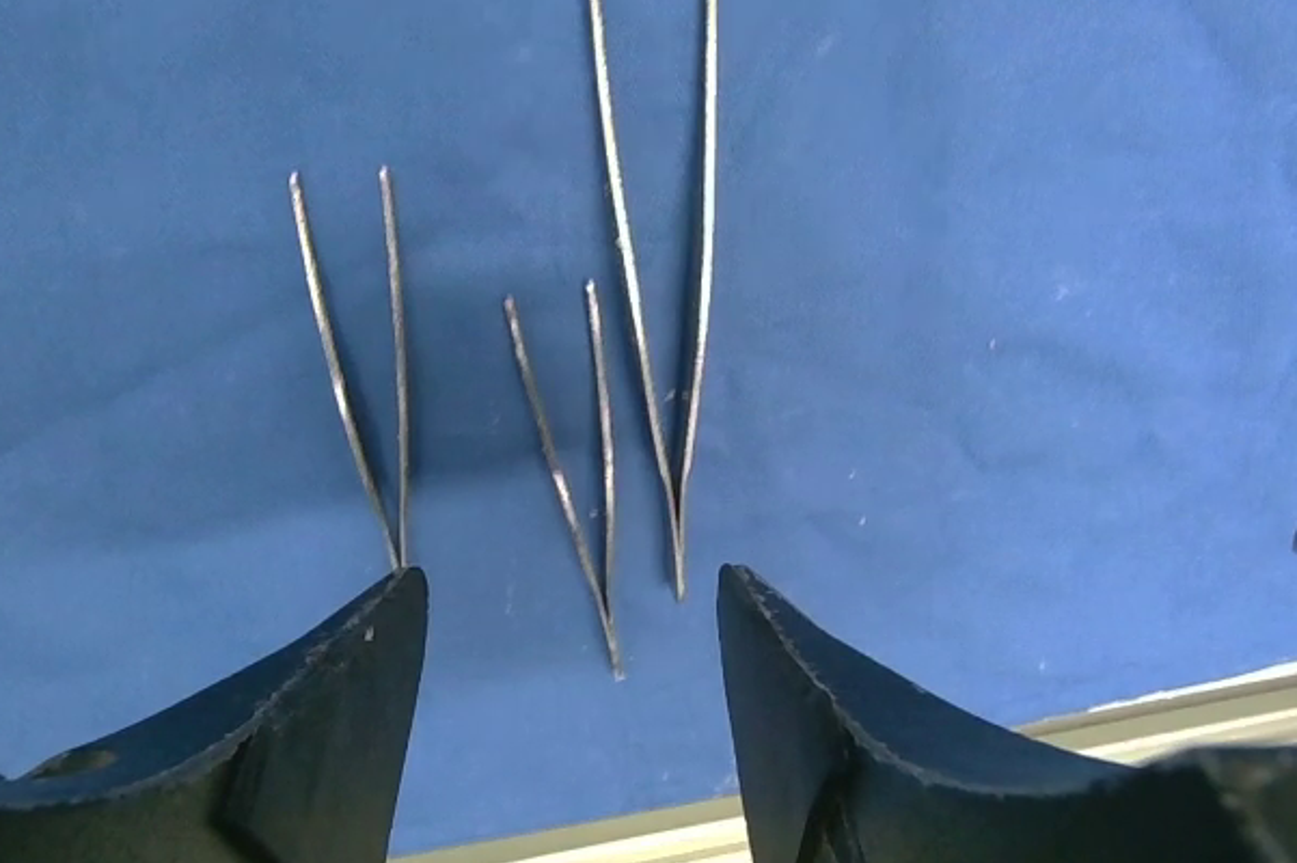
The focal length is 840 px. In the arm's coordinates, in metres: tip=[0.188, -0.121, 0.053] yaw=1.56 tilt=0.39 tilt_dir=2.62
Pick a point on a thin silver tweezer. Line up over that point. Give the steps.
Thin silver tweezer: at (676, 490)
Spot straight below the gripper: (545, 471)
Gap right in the picture ≈ 0.029 m
Gap up in the picture ≈ -0.008 m
Picture right, in the arm's axes = (cos(yaw), sin(yaw)) = (cos(1.56), sin(1.56)) = (0.011, 1.000)
Picture up, in the arm's axes = (-sin(yaw), cos(yaw)) = (-1.000, 0.011)
Move = gap right · picture right + gap up · picture up = 0.029 · (0.011, 1.000) + (-0.008) · (-1.000, 0.011) = (0.008, 0.029) m
New position = tip + move = (0.188, -0.121) + (0.008, 0.029) = (0.196, -0.092) m
Length of the move = √(0.008² + 0.029²) = 0.030 m
Lined up before moving (within 0.02 m)? 0.030 ≥ 0.02, so no
